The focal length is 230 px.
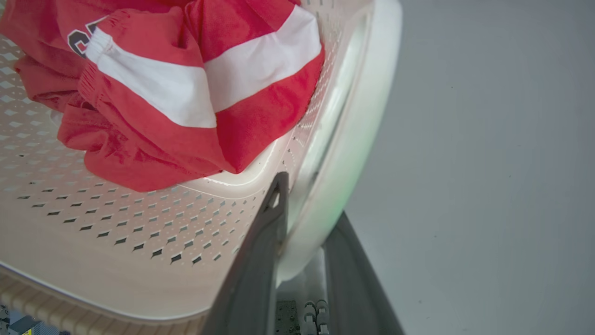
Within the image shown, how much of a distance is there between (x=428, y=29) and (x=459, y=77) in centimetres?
10.2

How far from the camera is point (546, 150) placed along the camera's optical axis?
0.41 metres

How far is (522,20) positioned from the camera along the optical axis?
0.39 meters

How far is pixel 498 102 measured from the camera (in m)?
0.40

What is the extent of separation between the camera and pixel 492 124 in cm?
40.5

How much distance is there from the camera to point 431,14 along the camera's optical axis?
1.295 feet

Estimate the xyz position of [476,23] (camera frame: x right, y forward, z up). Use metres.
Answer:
(0.328, 0.393, 0.257)

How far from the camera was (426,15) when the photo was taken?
39.5 centimetres

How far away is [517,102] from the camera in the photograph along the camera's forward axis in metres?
0.40

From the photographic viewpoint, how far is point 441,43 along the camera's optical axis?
39.8 cm

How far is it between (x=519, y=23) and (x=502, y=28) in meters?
0.04

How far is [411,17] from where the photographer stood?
395 mm

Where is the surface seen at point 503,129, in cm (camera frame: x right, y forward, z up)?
(38.5, 40.5, 6.7)

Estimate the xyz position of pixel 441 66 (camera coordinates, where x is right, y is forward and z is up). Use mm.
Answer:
(264, 400, 178)

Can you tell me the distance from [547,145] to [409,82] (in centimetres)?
30.0
